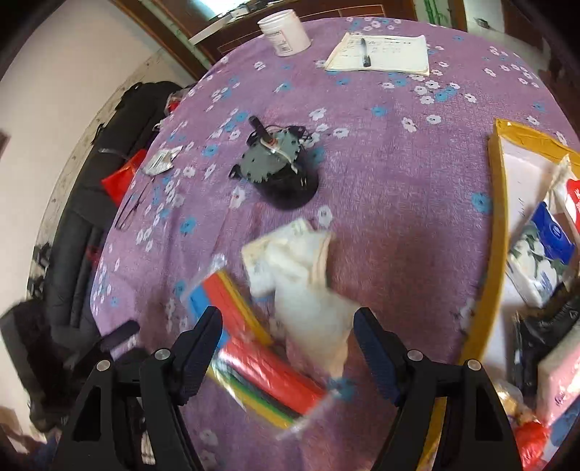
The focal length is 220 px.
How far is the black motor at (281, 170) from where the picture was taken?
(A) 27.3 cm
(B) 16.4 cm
(B)
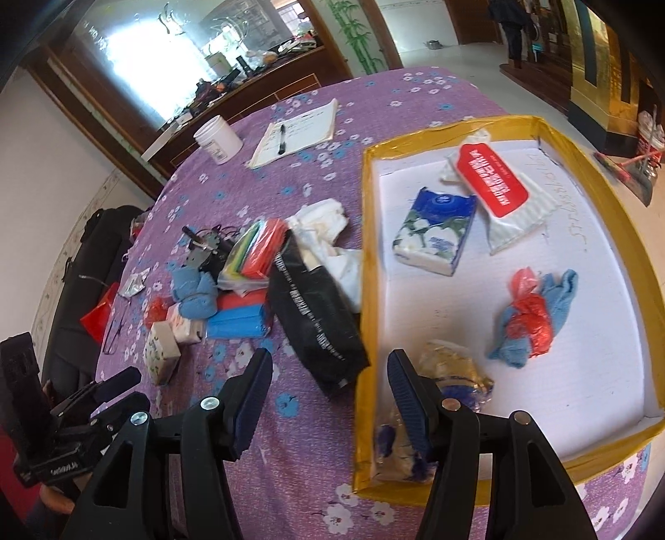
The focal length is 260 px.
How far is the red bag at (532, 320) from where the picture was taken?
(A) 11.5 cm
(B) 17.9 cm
(A)
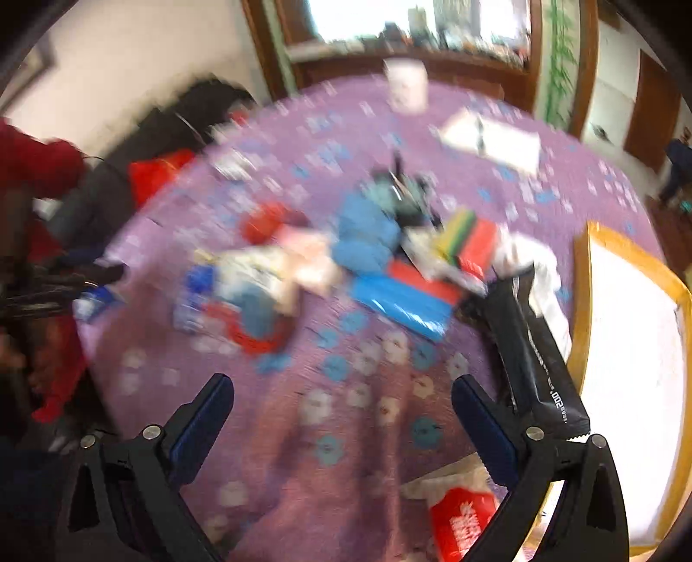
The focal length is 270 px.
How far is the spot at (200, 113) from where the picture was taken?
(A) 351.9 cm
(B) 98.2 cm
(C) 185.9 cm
(B)
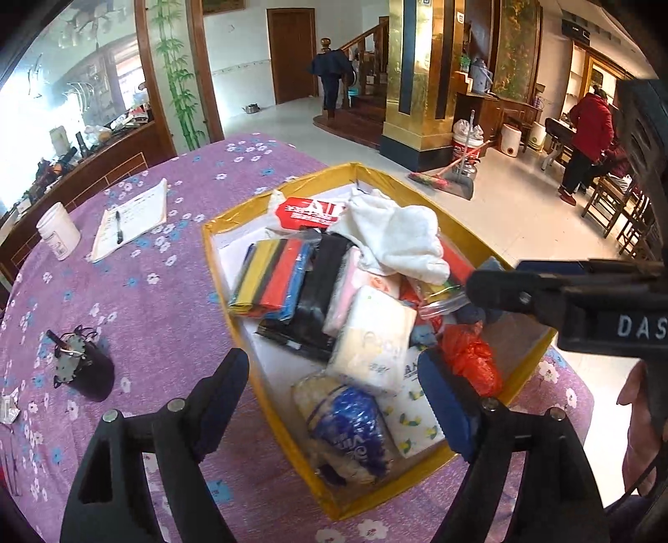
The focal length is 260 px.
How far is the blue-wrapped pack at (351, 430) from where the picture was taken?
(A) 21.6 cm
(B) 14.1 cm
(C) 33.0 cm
(B)
